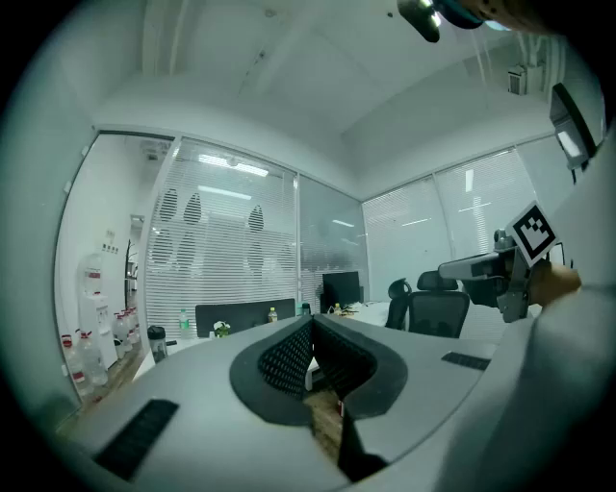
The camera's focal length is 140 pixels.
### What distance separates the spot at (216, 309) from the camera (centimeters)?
85.5cm

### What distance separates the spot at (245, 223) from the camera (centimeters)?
116.9cm

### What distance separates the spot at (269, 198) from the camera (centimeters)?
133.2cm

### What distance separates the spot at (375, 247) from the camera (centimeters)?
204.7cm

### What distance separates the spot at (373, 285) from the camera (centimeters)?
199.7cm

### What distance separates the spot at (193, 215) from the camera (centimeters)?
92.1cm

